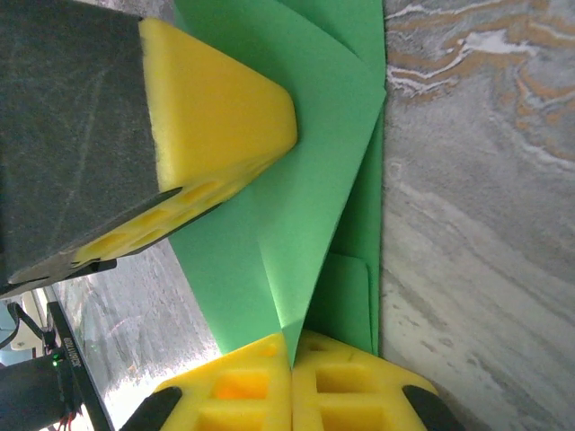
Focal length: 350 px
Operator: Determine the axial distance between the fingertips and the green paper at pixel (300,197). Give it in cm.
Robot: 1.5 cm.
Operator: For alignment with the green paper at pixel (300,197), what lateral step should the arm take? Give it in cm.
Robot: 0.2 cm to the right.
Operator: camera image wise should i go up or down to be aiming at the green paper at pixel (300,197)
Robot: Up.
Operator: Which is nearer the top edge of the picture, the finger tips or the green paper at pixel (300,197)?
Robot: The green paper at pixel (300,197).
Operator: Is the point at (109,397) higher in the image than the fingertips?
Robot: No.
